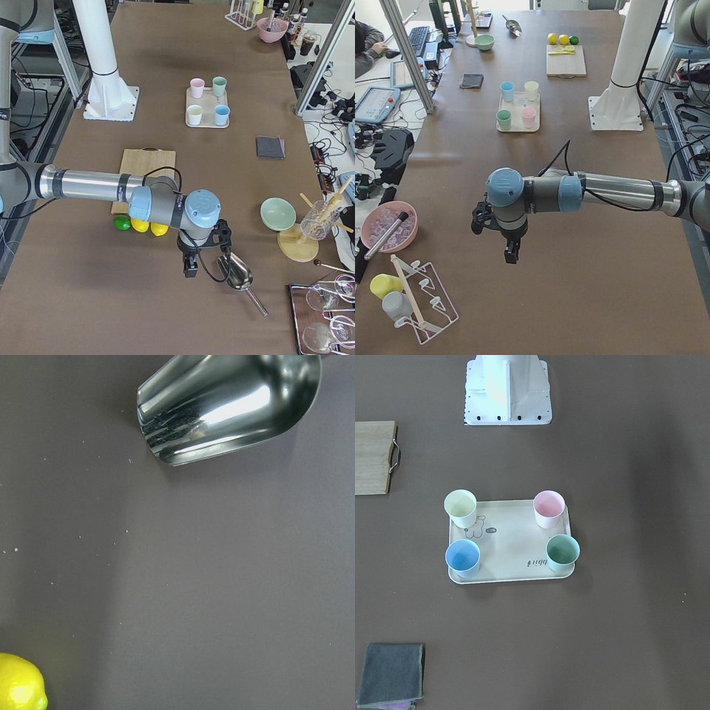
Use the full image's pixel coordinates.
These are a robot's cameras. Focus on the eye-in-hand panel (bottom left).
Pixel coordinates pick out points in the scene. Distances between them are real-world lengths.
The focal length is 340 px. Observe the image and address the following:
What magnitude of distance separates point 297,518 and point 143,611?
16.7cm

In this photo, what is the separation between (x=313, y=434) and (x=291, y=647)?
0.650 feet

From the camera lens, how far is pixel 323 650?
12.67 inches

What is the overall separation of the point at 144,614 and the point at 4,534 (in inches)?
5.80

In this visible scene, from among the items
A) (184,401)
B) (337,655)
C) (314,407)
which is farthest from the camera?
(337,655)

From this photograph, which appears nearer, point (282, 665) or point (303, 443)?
point (303, 443)

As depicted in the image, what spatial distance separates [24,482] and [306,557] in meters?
0.266

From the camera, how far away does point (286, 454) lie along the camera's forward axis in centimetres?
30.3

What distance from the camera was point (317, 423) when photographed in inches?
11.77

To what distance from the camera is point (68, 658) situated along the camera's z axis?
32.9cm

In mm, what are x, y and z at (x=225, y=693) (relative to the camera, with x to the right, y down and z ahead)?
(47, 156, 329)

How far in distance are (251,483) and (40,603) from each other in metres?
0.224

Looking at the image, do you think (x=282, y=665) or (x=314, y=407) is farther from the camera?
(x=282, y=665)

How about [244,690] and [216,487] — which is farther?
[244,690]

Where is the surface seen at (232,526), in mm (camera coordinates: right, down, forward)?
(50, -5, 311)

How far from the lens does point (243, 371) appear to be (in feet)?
0.878

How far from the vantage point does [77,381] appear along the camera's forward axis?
0.301 metres

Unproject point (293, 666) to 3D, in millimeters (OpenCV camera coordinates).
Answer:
(112, 129, 324)

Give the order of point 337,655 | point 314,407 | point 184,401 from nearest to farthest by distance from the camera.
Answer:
point 184,401 < point 314,407 < point 337,655

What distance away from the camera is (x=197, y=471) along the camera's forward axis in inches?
12.06

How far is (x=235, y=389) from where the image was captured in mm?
271

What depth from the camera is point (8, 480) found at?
31.1 centimetres

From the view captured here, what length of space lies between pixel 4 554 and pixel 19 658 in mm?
94
